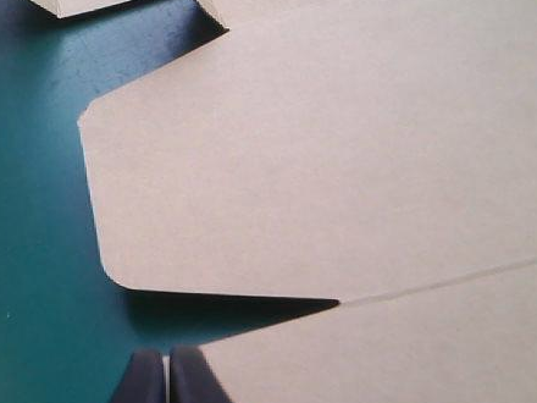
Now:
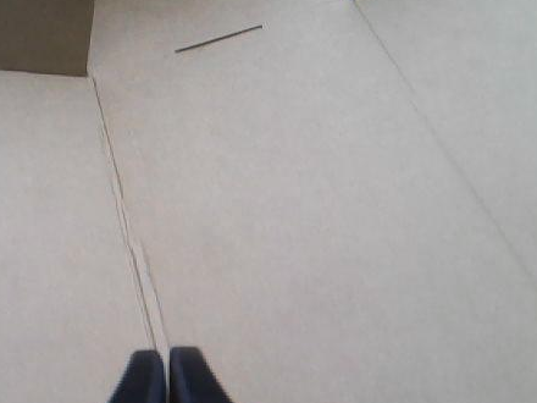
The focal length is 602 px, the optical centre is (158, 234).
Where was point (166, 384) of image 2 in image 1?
on the gripper
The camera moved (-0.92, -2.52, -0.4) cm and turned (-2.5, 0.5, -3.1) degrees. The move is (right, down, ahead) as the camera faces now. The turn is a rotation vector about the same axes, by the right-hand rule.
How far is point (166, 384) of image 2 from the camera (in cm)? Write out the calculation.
Match in image 1: it moves with the camera, so can't triangulate
Depth by eye ≈ 10.0 cm
